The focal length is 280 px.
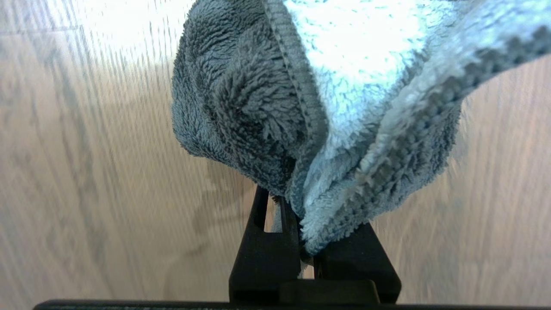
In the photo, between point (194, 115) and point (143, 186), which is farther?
point (143, 186)

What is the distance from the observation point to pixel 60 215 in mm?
304

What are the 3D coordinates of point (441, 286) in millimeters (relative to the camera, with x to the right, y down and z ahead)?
(195, 154, 328)

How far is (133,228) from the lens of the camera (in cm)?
30.8

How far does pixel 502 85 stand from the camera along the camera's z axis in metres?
0.270

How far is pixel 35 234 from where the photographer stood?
0.310 metres

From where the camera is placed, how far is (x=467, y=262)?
1.053ft

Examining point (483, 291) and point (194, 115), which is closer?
point (194, 115)

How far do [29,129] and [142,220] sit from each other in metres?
0.144

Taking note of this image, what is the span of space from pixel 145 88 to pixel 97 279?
23.5 centimetres

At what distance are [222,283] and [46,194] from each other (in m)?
0.218

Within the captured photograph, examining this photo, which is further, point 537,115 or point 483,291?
point 483,291

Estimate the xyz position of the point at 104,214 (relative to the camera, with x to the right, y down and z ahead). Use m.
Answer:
(-0.191, 0.062, 0.304)

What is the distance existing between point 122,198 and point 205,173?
0.323 feet

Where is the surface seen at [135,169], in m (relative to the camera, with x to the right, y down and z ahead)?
(-0.149, 0.013, 0.289)

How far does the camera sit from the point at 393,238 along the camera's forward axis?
30.9 centimetres

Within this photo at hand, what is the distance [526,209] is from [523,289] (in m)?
0.111

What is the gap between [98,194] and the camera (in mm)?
297

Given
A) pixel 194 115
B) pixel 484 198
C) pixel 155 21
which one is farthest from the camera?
pixel 484 198

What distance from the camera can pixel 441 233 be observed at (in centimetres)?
30.9

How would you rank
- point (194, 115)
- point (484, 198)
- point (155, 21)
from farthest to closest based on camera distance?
1. point (484, 198)
2. point (155, 21)
3. point (194, 115)

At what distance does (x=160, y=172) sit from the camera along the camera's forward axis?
0.289 m

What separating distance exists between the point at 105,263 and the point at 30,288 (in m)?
0.100
